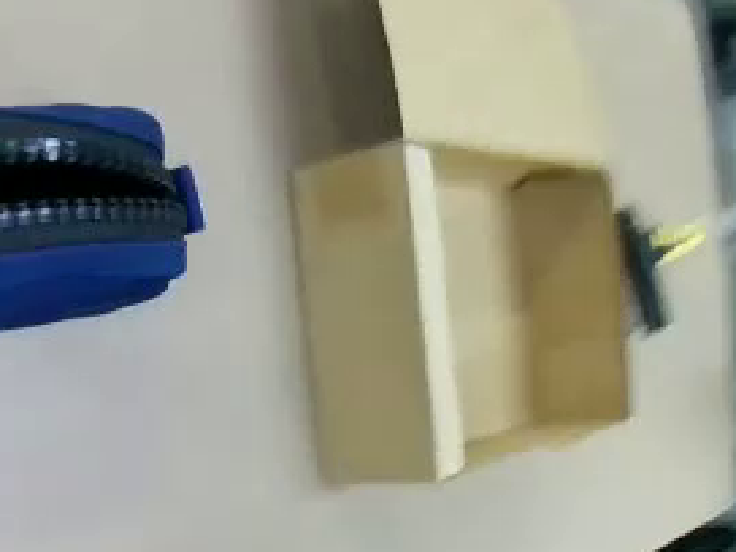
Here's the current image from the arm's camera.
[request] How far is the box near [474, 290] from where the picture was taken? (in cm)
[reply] 69.7
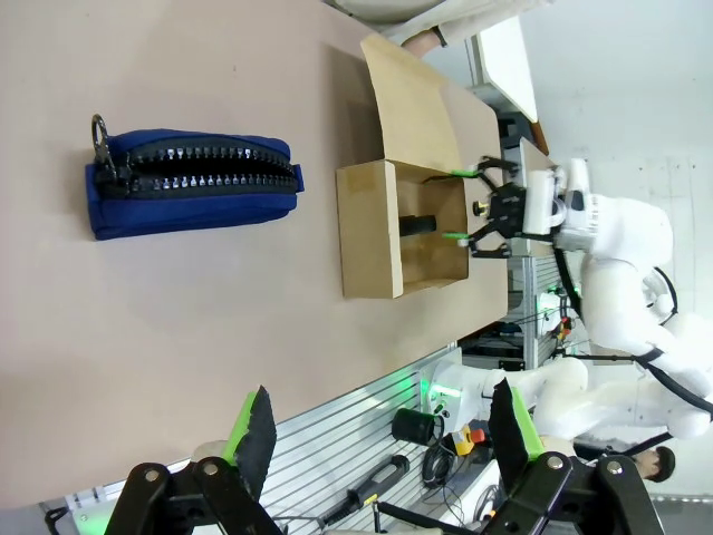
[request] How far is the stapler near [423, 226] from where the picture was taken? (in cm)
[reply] 65.8
